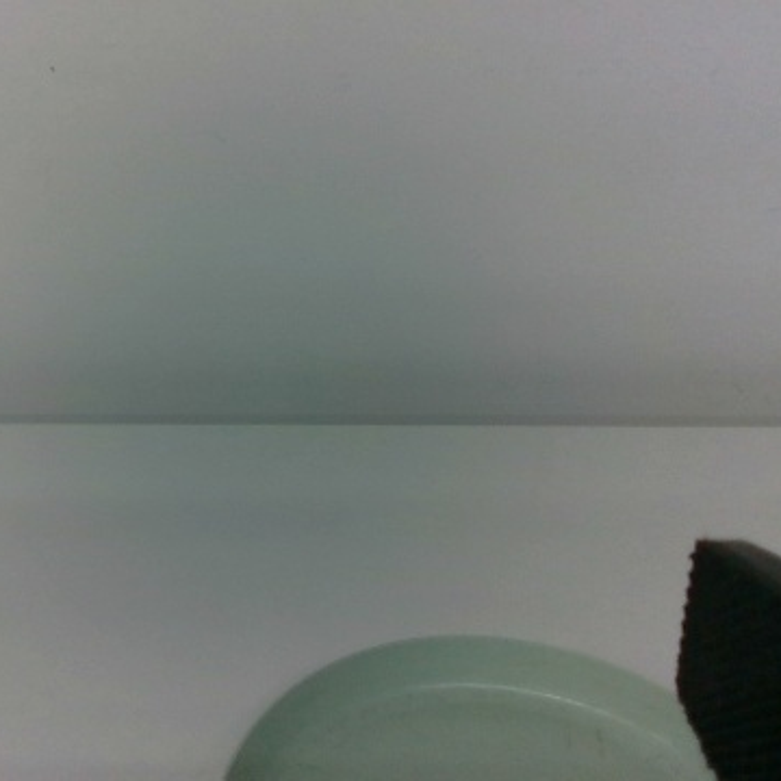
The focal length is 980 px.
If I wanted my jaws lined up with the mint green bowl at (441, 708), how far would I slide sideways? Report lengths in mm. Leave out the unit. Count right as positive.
+66
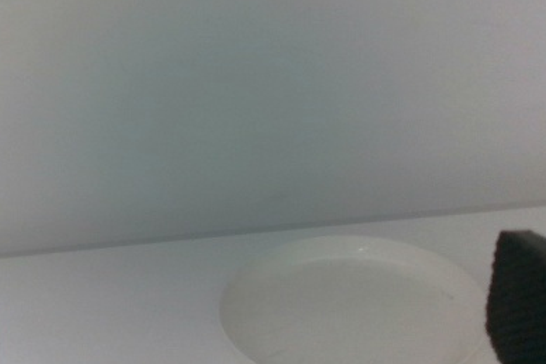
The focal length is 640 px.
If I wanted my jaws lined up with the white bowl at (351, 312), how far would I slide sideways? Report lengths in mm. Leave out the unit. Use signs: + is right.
+99
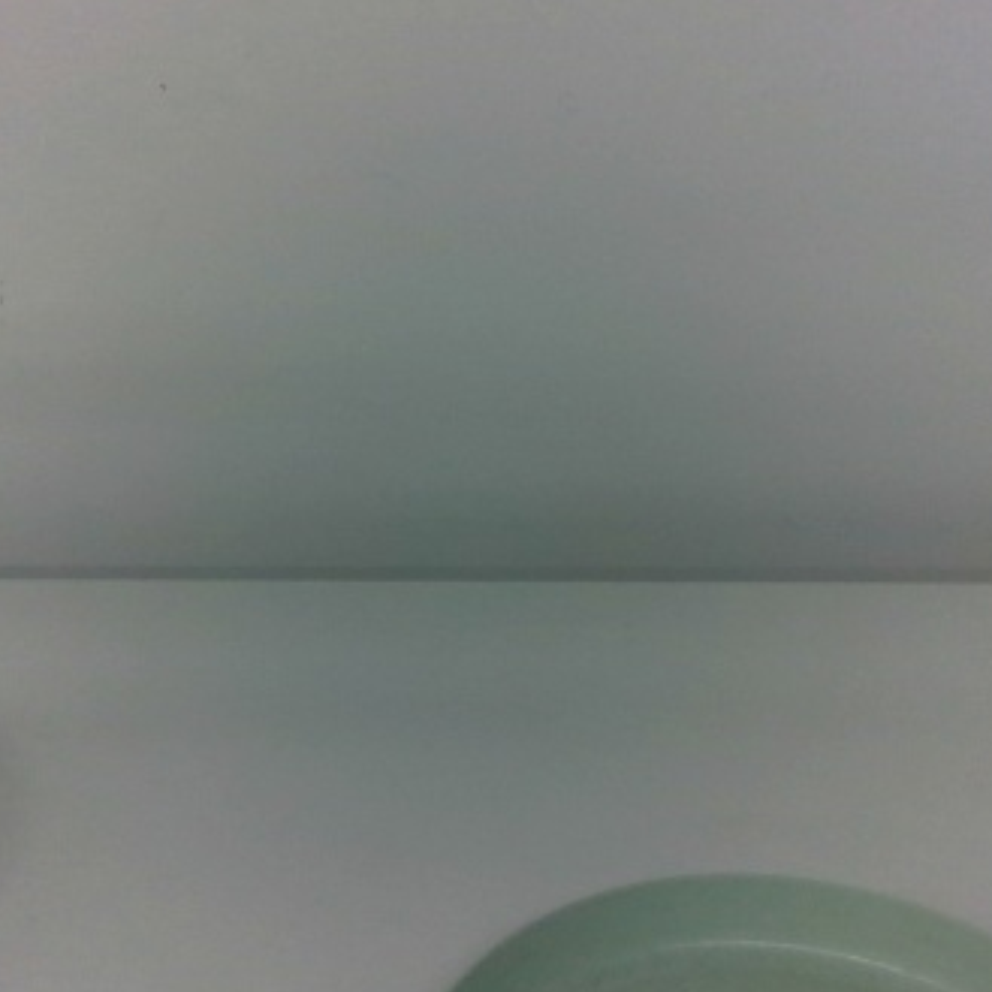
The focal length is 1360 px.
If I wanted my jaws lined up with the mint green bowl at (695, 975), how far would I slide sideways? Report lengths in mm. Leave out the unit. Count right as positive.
+63
